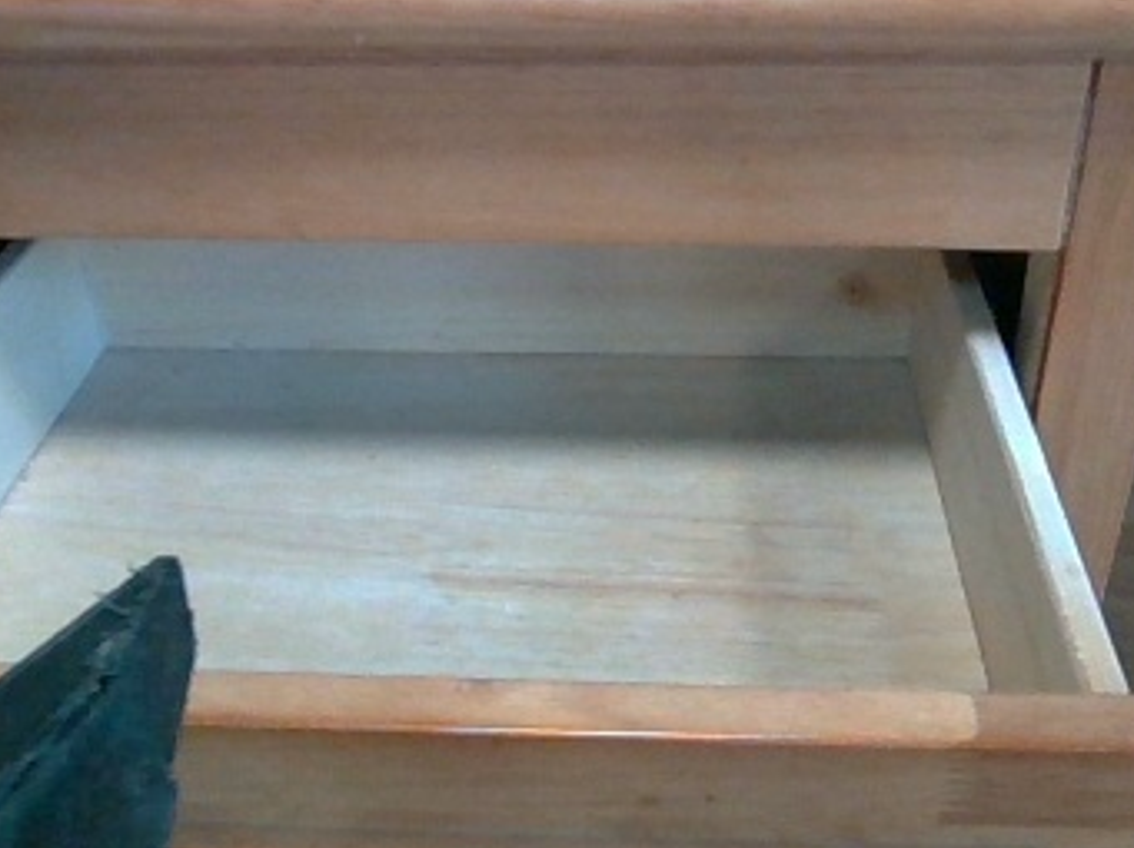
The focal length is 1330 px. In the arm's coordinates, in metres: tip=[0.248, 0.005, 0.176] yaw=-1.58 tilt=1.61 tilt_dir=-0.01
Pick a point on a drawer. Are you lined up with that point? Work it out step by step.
Drawer: at (530, 706)
Where the gripper would land if lowered vertically: below the image
Gap right in the image ~ -0.026 m
Gap up in the image ~ 0.107 m
Image right, in the arm's axes = (cos(yaw), sin(yaw)) = (cos(-1.58), sin(-1.58)) = (-0.009, -1.000)
Image up, in the arm's axes = (-sin(yaw), cos(yaw)) = (1.000, -0.009)
Move = gap right * image right + gap up * image up = -0.026 * (-0.009, -1.000) + 0.107 * (1.000, -0.009) = (0.107, 0.025) m
Goal = tip + move = (0.248, 0.005) + (0.107, 0.025) = (0.355, 0.030) m
Length of the move = sqrt(0.107**2 + 0.025**2) = 0.110 m
Lined up (within 0.02 m)? 0.110 >= 0.02, so no
